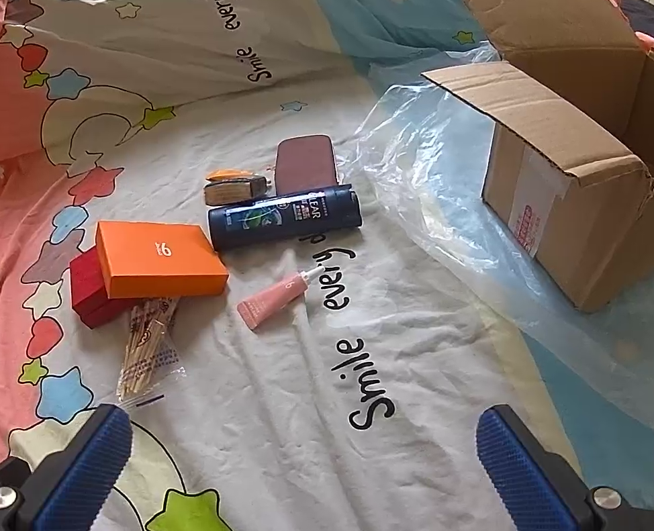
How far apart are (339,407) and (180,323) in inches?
5.94

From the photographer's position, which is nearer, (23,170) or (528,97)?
(528,97)

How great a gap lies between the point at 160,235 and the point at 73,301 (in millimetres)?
99

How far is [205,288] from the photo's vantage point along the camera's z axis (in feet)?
1.072

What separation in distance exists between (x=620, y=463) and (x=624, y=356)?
0.299 feet

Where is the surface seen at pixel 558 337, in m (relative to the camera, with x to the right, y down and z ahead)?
(0.188, 0.055, 0.292)

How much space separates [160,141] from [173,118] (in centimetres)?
5.8

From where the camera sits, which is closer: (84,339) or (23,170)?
(84,339)

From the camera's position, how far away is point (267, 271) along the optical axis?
354 millimetres

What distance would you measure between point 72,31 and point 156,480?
575 millimetres

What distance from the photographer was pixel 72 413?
0.279m

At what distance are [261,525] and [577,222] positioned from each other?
308mm

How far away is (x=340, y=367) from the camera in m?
0.293

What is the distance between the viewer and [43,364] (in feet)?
1.016

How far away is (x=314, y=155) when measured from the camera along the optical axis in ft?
1.423

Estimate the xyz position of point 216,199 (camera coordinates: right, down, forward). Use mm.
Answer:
(-99, -61, 361)

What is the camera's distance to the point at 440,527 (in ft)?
0.719

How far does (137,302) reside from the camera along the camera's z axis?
1.101ft

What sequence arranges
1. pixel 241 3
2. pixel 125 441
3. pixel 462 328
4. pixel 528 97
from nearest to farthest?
pixel 125 441 < pixel 528 97 < pixel 462 328 < pixel 241 3

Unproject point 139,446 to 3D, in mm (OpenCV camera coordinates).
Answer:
(-140, 135, 264)

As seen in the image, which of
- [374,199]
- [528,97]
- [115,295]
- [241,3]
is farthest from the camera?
[241,3]

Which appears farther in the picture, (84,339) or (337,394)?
(84,339)

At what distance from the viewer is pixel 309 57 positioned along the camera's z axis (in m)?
0.542
